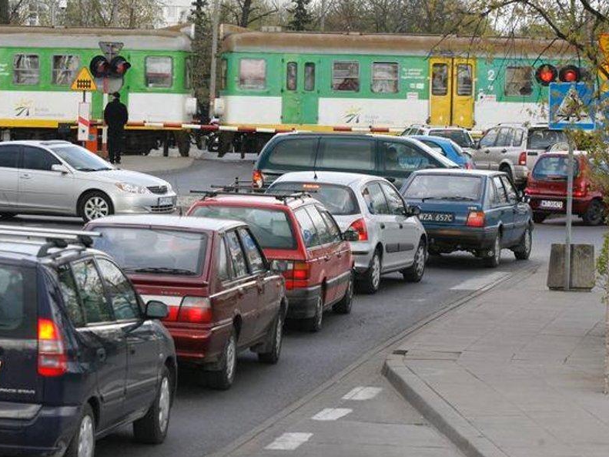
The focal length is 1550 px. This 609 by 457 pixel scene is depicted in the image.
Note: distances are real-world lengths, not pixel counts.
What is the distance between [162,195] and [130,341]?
63.5ft

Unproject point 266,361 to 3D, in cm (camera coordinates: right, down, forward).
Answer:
(-37, 130, 1511)

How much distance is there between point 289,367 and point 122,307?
5428mm

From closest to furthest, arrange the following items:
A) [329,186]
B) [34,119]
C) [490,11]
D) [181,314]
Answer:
[181,314]
[490,11]
[329,186]
[34,119]

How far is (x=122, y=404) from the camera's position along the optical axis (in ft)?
31.3

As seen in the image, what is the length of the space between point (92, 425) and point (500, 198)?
18.4 meters

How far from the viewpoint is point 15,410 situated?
832 cm

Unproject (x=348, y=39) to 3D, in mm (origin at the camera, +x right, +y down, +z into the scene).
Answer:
(1441, -6195, 50837)

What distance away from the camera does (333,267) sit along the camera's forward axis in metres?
17.9

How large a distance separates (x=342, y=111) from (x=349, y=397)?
38.3m

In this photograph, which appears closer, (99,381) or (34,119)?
(99,381)

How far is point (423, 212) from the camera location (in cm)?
2562

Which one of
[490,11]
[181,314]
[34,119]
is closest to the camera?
[181,314]

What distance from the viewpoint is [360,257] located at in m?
21.3

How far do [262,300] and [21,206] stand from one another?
15.6 meters

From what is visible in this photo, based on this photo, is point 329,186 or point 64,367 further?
point 329,186

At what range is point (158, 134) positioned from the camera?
52874mm

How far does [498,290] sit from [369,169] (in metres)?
8.43

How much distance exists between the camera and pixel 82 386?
861cm

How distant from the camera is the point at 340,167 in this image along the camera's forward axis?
3011 cm

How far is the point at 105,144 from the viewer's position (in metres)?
41.8

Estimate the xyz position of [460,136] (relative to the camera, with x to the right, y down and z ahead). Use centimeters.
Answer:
(476, -283, 4744)

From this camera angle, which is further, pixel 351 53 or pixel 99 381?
pixel 351 53
